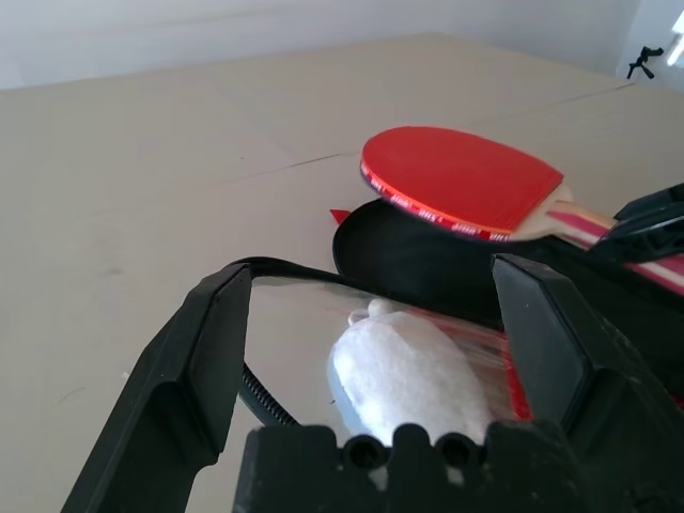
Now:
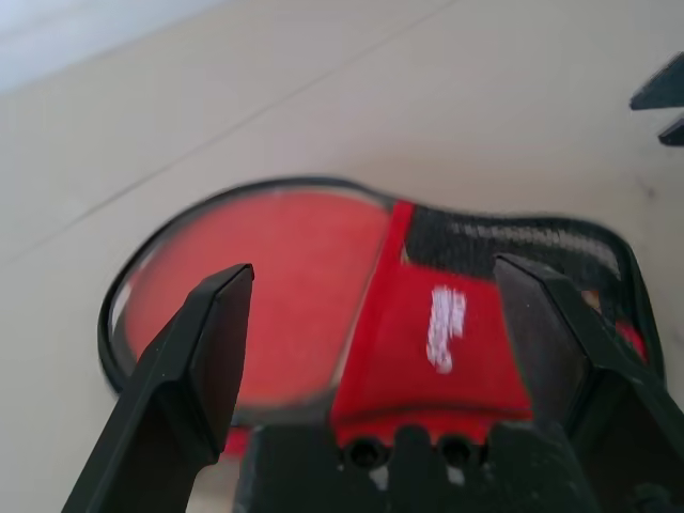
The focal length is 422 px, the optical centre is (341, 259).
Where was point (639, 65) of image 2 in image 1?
out of view
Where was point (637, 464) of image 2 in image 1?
on the gripper
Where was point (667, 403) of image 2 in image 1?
on the gripper
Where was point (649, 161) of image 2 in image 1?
out of view
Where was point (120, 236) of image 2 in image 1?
[316, 203]
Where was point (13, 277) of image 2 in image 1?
[241, 207]
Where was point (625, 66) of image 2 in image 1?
out of view
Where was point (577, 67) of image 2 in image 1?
out of view
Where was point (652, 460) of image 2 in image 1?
on the gripper
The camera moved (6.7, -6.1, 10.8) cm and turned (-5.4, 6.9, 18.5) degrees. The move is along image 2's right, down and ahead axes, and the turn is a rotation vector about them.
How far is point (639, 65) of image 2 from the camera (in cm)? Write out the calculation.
Match in image 1: out of view, so can't triangulate
Estimated depth ~ 38.2 cm
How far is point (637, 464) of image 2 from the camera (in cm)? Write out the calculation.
Match in image 1: it moves with the camera, so can't triangulate
Estimated depth ~ 6.5 cm
